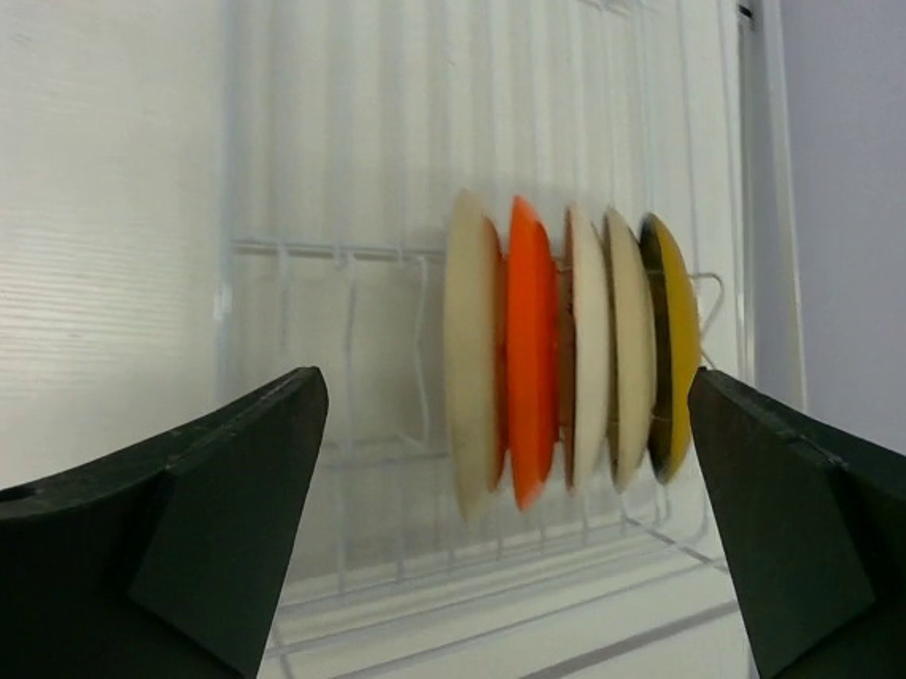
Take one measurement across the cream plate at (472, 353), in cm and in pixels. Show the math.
Real size ~ 2.3 cm
Opposite edges: (444, 356), (501, 356)
Apparent size = 501 - 444 = 57 px
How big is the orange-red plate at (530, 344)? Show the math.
Real size ~ 12.6 cm
Opposite edges: (529, 205), (533, 499)
Apparent size = sqrt((533 - 529)**2 + (499 - 205)**2) = 294 px
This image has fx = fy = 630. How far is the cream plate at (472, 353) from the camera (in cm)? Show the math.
Distance from the camera = focal length * real size / apparent size = 630 * 2.3 / 57 = 25.4 cm
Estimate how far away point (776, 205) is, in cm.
55.8
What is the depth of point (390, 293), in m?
0.346
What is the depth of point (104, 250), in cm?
27.5
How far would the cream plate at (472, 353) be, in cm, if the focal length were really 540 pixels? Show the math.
Distance from the camera = focal length * real size / apparent size = 540 * 2.3 / 57 = 21.8 cm
